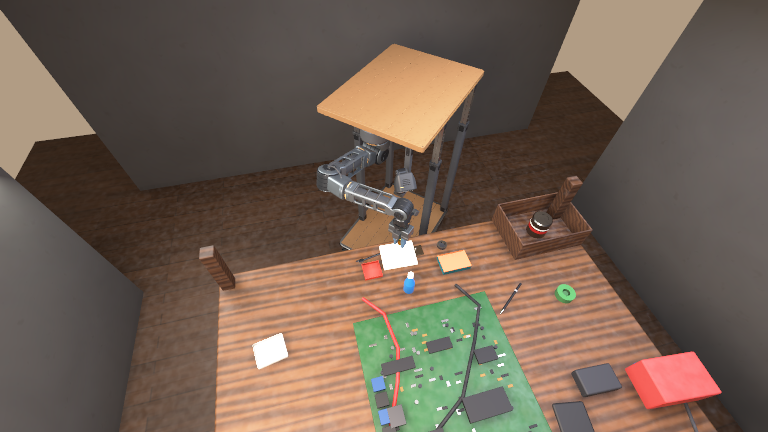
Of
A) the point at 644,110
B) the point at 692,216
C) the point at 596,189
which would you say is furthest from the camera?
the point at 596,189

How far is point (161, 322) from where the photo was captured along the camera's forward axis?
2357mm

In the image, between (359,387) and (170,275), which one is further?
(170,275)

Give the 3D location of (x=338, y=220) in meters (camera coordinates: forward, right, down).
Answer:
(2.923, -0.379, 0.037)

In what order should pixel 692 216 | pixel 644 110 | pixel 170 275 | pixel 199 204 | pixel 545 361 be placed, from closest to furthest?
pixel 545 361, pixel 692 216, pixel 644 110, pixel 170 275, pixel 199 204

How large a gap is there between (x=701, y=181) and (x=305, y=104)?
8.804 feet

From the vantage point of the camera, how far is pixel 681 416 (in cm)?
140.2

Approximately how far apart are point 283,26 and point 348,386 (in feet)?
7.38

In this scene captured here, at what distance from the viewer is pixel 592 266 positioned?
1829 millimetres

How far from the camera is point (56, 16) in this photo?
2024 mm

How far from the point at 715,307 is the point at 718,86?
4.065 feet

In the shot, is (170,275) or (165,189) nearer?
(170,275)

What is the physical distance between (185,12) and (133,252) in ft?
5.80

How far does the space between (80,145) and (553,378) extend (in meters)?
4.41

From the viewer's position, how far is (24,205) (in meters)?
1.63

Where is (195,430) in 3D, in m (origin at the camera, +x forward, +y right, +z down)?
(1.975, -1.061, 1.207)

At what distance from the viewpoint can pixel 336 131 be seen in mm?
3139

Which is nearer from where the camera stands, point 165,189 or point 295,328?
point 295,328

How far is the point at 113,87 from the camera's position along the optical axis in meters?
2.39

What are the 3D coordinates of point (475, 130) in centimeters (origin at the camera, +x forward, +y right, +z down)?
(356.7, 93.0, -86.9)

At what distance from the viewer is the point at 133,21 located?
213.5 cm

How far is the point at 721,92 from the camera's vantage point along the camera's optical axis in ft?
5.94

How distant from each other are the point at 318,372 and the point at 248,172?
227.4 centimetres
